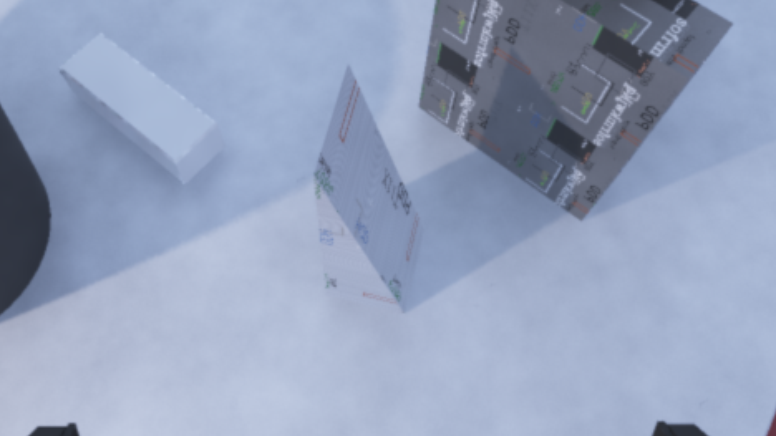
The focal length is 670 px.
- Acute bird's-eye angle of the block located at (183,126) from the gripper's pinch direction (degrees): 41 degrees
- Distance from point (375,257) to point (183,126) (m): 0.146 m
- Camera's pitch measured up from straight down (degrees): 25 degrees
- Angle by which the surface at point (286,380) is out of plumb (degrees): 90 degrees
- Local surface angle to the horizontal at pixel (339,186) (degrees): 72 degrees
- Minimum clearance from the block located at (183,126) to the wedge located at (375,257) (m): 0.086 m
